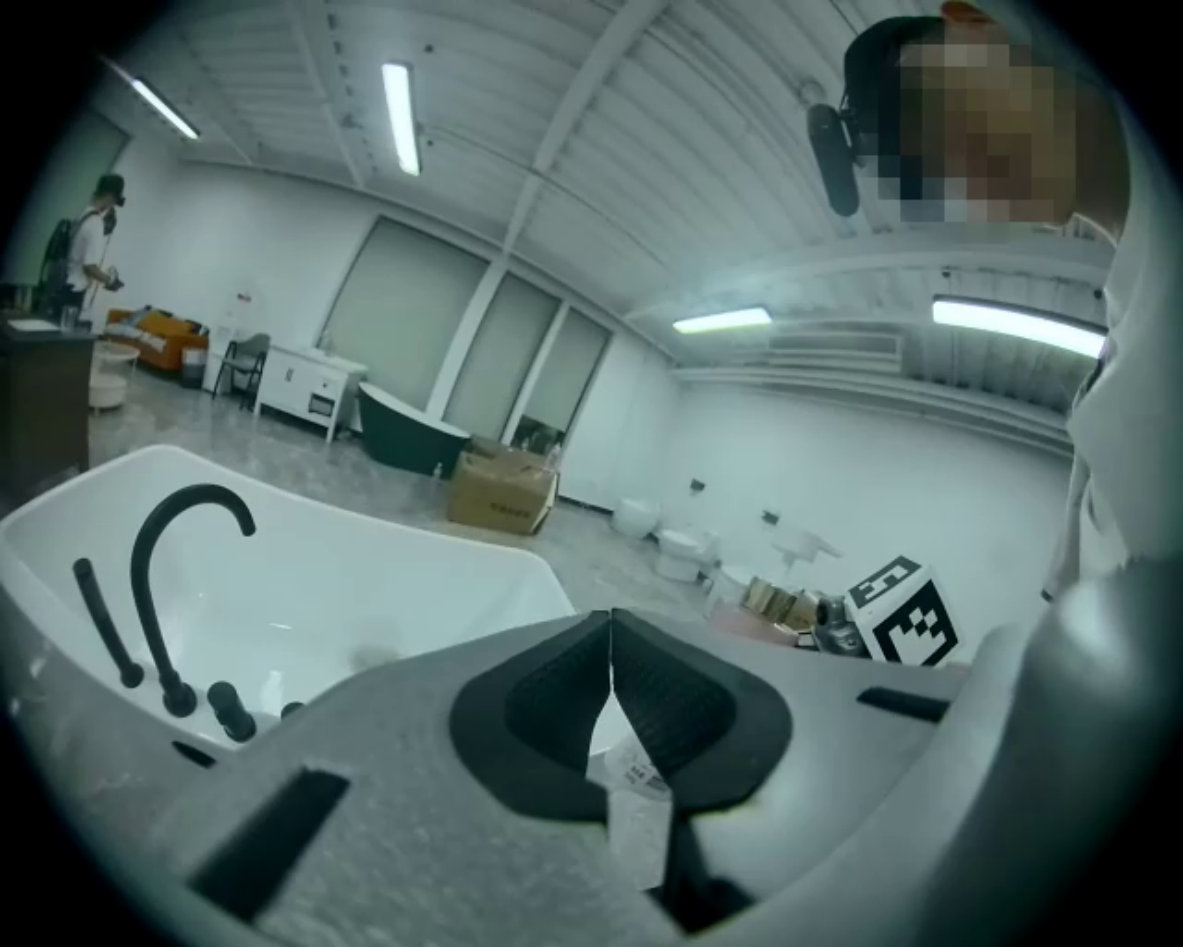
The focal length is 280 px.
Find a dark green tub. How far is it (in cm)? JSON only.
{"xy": [409, 431], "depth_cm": 247.9}
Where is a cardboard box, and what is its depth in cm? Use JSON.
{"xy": [503, 494], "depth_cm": 225.9}
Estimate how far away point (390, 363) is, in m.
2.838
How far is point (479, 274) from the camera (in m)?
3.008
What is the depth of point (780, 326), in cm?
247.9
